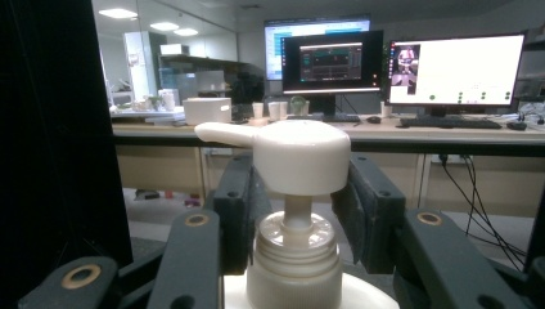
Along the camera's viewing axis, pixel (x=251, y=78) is 454 cm out.
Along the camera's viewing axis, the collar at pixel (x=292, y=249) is 8 cm out.
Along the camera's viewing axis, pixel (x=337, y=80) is 174 cm out.
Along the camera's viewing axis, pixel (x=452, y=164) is 133 cm out.
